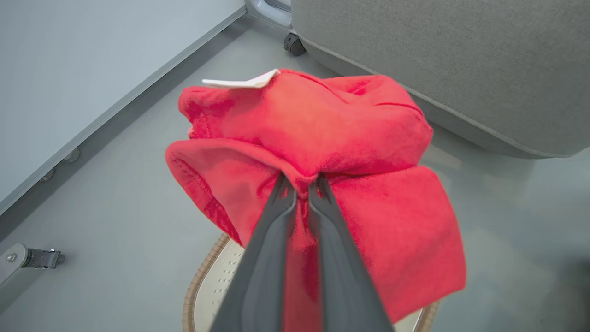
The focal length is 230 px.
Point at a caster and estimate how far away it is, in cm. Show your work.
Pixel: (293, 44)
Opposite edges: (287, 35), (299, 56)
Apparent span = √((299 − 287)² + (56 − 35)²) = 24 px
True span ≈ 6.5 cm
Depth = focal length × true span / apparent span = 230 × 6.5 / 24 = 62.3 cm
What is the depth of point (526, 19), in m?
0.238
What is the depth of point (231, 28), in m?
0.700
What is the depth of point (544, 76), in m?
0.258
